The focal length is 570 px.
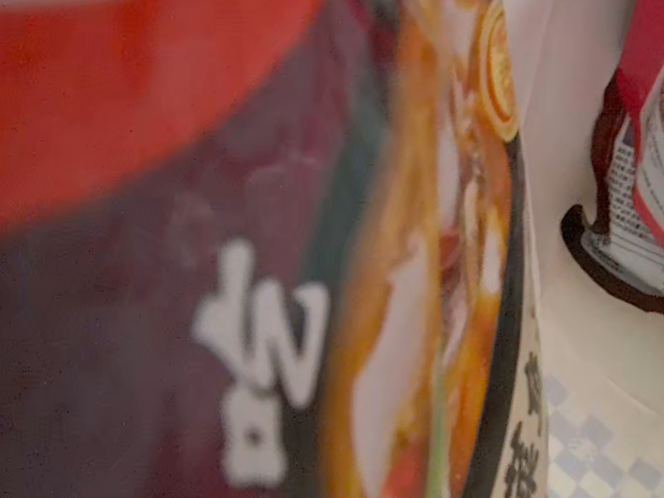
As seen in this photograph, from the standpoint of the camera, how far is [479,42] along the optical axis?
108 millimetres

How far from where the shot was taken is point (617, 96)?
0.234 metres

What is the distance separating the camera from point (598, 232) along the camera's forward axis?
0.877 feet

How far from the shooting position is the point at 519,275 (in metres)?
0.115

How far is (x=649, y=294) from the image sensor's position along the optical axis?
0.257 meters

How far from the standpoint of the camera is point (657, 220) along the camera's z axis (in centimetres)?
21.8

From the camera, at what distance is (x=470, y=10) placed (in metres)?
0.105

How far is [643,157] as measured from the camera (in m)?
0.217

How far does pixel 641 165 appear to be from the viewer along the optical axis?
0.723 ft
